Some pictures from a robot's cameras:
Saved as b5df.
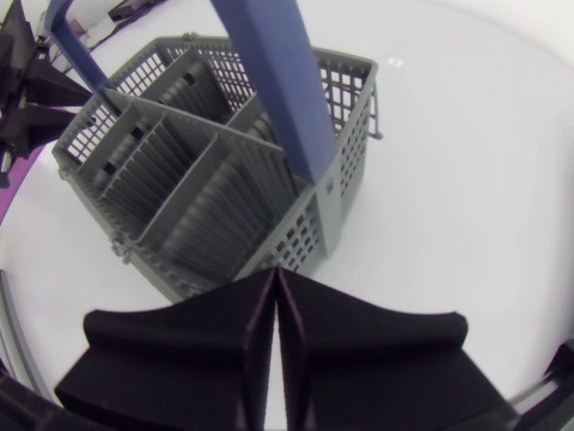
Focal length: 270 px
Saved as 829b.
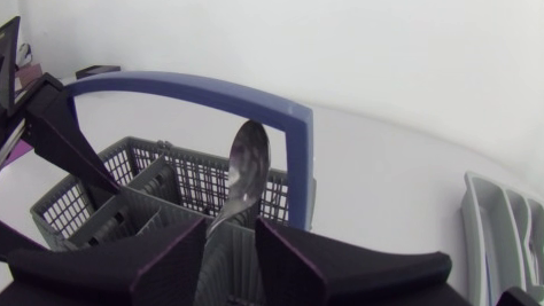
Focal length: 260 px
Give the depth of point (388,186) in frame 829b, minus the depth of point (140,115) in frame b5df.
9.2 inches.
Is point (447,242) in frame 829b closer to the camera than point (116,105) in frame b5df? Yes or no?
No.
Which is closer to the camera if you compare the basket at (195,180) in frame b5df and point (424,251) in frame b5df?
The basket at (195,180) in frame b5df.
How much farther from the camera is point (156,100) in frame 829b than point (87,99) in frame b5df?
20.0 inches.
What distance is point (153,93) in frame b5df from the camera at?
7.2 inches.
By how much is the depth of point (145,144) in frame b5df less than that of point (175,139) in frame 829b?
13.4 inches.
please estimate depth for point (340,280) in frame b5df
7.9 inches.
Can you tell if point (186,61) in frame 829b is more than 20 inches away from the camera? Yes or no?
Yes.
